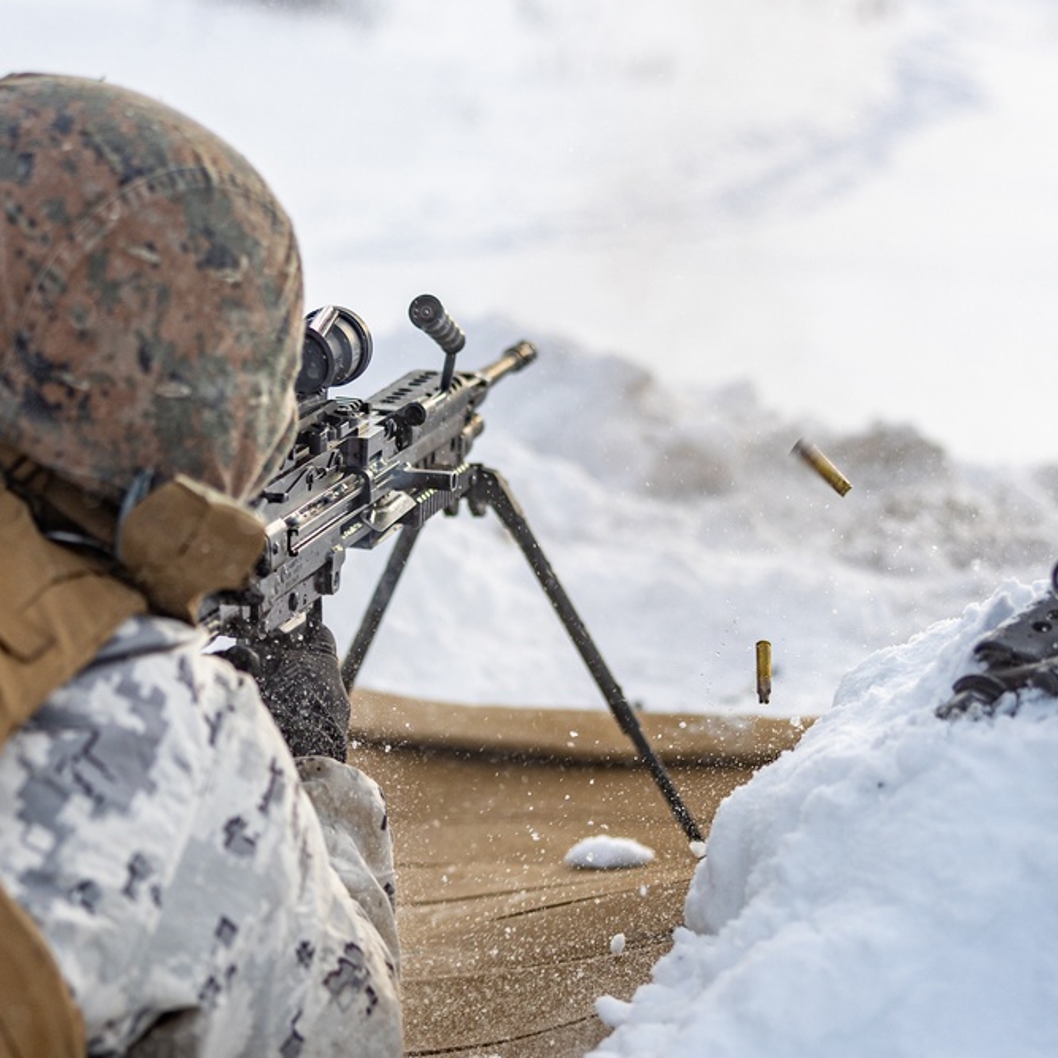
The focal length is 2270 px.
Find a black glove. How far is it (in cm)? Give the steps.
Position in the image: (305, 692)
Edge pixels: (286, 636), (327, 755)
Apparent size = √((327 − 286)² + (755 − 636)²) = 126 px
Physical size ≈ 7.7 cm
Distance = focal length × physical size ÷ apparent size = 2270 × 7.7 ÷ 126 = 138.7 cm
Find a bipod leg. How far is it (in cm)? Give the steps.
Position in the image: (582, 638)
Edge pixels: (481, 467), (697, 838)
Apparent size = √((697 − 481)² + (838 − 467)²) = 429 px
Physical size ≈ 35.3 cm
Distance = focal length × physical size ÷ apparent size = 2270 × 35.3 ÷ 429 = 186.8 cm
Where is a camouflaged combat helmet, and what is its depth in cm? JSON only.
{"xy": [78, 284], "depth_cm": 105.2}
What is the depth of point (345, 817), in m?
1.249
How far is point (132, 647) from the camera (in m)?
1.044
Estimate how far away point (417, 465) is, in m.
1.754
